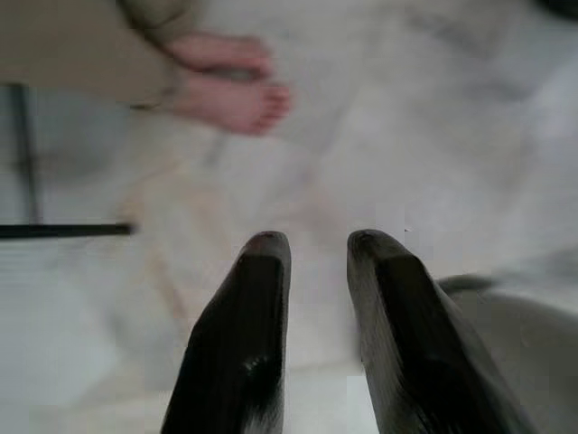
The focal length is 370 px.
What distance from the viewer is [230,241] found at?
25.73 inches

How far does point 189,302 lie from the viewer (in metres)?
0.649

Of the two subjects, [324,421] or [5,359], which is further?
[5,359]

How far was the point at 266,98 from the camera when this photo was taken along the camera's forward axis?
25.56 inches

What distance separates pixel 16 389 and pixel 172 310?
46.9 centimetres

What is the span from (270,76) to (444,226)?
1.338 feet

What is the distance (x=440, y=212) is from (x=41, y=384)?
0.894 metres

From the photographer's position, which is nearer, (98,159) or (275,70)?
(275,70)

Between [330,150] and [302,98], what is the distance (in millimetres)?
111

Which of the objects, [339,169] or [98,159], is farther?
[98,159]

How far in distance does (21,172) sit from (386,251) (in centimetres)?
99.3

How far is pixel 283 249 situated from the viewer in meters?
0.084

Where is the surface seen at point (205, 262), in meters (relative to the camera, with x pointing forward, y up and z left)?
(0.656, -0.080, 0.158)

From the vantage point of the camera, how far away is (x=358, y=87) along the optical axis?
0.666 metres

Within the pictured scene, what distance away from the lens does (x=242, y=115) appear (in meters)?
0.647

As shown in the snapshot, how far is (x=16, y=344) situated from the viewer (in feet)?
2.613

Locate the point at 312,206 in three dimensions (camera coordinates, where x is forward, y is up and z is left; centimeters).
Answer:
(64.1, 2.0, -3.4)

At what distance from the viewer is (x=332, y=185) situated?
0.641 metres

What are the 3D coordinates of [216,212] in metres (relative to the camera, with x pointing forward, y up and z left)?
(0.671, 0.009, 0.141)

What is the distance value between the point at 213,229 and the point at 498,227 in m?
0.493

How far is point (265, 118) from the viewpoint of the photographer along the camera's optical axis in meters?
0.653
